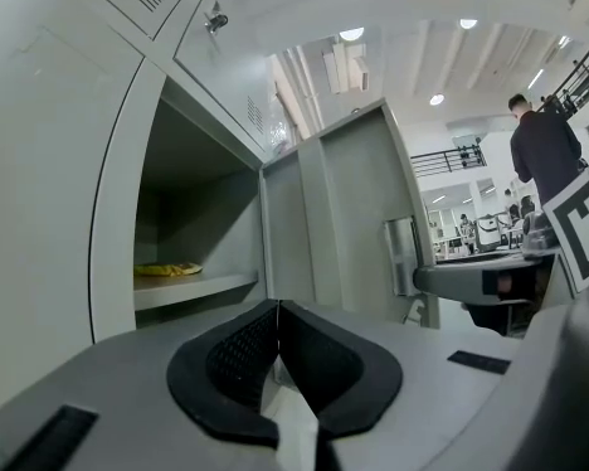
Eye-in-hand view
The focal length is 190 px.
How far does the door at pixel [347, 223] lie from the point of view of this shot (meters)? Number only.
0.254
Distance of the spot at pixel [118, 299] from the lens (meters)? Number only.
0.093
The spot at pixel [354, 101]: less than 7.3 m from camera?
yes
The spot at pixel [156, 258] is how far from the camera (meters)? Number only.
0.496
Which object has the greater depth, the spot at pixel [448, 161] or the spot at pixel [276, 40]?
spot at pixel [448, 161]
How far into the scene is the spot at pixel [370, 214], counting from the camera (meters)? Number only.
0.235
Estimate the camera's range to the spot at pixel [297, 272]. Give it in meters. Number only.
0.308
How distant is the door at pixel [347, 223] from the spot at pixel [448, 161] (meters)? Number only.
6.676
